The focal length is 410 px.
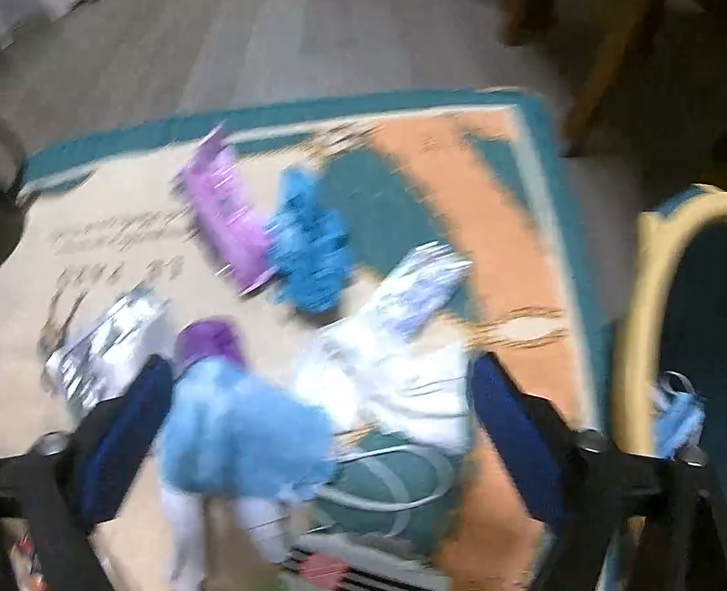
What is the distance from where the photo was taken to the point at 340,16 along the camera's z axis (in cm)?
73.7

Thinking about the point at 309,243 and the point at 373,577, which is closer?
the point at 373,577

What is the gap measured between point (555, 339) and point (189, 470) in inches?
7.28

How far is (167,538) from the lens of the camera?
17.4cm

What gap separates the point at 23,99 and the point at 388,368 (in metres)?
1.361

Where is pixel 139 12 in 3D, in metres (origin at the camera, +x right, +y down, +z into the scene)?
(-0.702, -0.894, 0.909)

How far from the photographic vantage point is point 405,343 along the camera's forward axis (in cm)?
20.4

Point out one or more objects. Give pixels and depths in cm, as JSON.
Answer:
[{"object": "yellow-rimmed bin", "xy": [651, 283], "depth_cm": 17.3}, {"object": "purple-capped bottle", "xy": [206, 339], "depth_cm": 19.2}, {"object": "blue crumpled glove", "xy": [306, 243], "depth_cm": 20.5}, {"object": "purple wrapper", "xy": [229, 212], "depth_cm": 23.1}, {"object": "light blue face mask", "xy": [242, 440], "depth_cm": 14.6}]

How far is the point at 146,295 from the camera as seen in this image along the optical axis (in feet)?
0.757

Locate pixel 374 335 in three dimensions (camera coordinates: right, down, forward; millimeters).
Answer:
(5, 20, 199)

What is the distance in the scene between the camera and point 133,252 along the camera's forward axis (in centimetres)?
24.8

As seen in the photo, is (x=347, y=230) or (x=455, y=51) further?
(x=455, y=51)

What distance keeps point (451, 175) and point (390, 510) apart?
19.7 centimetres

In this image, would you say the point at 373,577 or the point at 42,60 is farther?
the point at 42,60

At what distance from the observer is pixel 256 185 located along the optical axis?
0.261 meters

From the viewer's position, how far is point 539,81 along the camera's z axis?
0.607 metres

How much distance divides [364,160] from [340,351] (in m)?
0.133

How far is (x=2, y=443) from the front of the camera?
0.192 m
